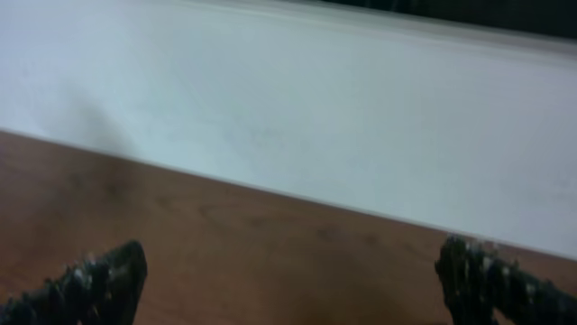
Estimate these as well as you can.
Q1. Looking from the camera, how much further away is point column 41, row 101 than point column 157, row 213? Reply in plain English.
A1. About 0.104 metres.

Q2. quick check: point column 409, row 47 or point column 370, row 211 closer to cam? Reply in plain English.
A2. It's point column 409, row 47.

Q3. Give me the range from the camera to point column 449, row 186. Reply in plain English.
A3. Estimated at 0.572 metres.

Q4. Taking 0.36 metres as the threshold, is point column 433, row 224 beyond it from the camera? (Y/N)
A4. Y

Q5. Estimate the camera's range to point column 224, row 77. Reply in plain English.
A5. Looks like 0.548 metres.

